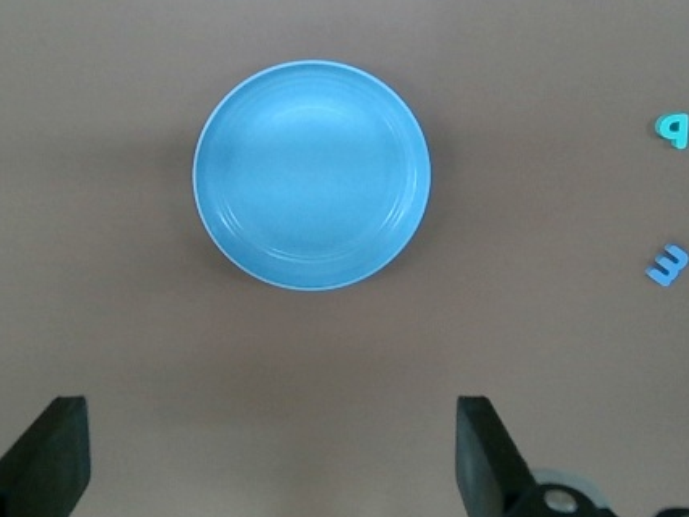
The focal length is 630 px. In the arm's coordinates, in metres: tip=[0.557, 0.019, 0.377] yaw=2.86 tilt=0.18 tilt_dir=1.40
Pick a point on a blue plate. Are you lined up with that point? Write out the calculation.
Blue plate: at (310, 159)
Spot straight below the gripper: (291, 127)
Error right in the image ~ 0.016 m
Error up in the image ~ -0.028 m
Image right, in the arm's axes = (cos(yaw), sin(yaw)) = (cos(2.86), sin(2.86)) = (-0.961, 0.278)
Image up, in the arm's axes = (-sin(yaw), cos(yaw)) = (-0.278, -0.961)
Move = error right * image right + error up * image up = 0.016 * (-0.961, 0.278) + (-0.028) * (-0.278, -0.961) = (-0.008, 0.031) m
Goal = tip + move = (0.557, 0.019) + (-0.008, 0.031) = (0.549, 0.050) m
Distance to move = sqrt((-0.008)**2 + 0.031**2) = 0.032 m
Lined up (within 0.02 m)? 0.032 >= 0.02, so no
